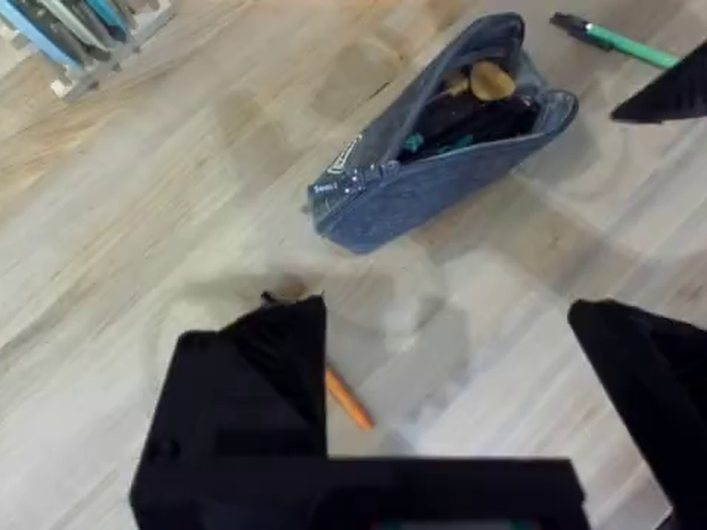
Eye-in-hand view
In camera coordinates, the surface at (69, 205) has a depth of 44.9 centimetres.
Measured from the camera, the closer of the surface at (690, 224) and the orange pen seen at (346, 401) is the orange pen seen at (346, 401).
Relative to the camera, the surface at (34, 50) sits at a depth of 46.0 centimetres.
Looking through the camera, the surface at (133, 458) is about 43.1 centimetres away.
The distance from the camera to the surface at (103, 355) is 43.7 centimetres.
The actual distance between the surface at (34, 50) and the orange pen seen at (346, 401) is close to 40.9 centimetres.
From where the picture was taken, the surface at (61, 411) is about 42.8 centimetres away.
